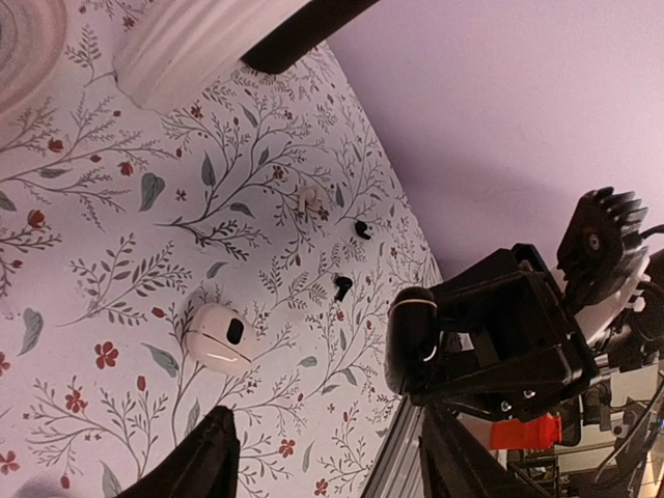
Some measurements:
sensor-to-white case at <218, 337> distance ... 22.4cm.
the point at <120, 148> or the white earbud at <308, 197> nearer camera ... The point at <120, 148>.
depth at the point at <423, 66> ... 55.4cm.
